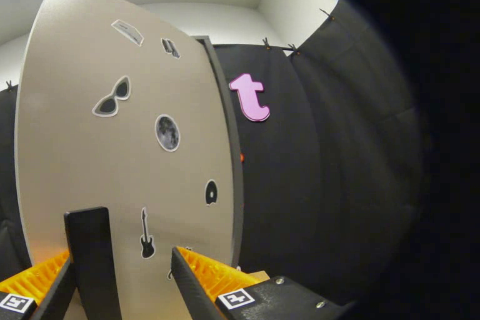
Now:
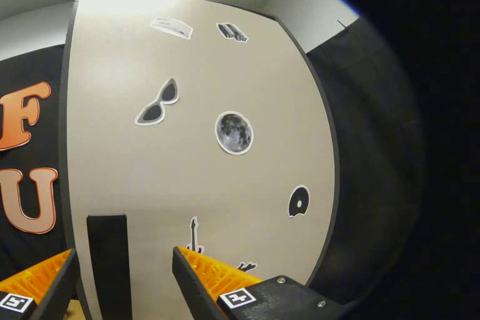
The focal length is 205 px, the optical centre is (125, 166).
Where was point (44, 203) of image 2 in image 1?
hidden
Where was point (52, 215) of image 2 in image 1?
hidden
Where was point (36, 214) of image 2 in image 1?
hidden
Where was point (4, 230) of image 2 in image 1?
hidden
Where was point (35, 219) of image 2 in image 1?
hidden
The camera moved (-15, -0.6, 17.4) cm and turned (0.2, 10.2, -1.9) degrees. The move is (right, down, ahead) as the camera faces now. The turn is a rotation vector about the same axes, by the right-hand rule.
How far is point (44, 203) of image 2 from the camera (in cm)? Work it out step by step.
Match in image 1: hidden, so can't triangulate
Depth by eye: about 70.5 cm
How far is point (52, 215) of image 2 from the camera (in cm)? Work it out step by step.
Match in image 1: hidden, so can't triangulate
Depth by eye: about 69.9 cm
